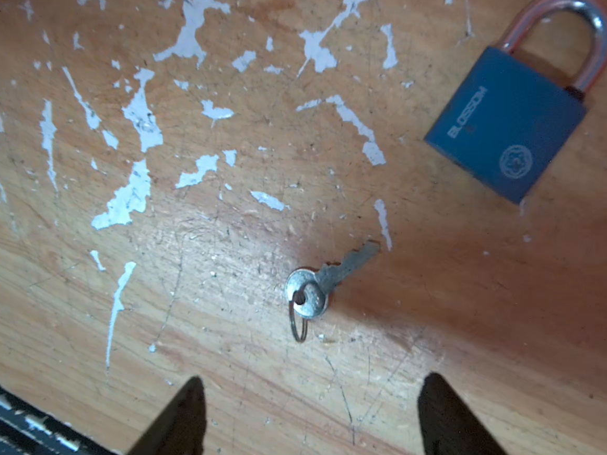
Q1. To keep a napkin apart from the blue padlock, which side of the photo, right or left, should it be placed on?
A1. Left

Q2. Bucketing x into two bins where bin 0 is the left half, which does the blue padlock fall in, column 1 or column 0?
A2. Column 1

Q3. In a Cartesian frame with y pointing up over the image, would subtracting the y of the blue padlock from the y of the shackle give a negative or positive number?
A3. Positive

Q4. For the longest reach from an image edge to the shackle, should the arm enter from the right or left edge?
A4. Left

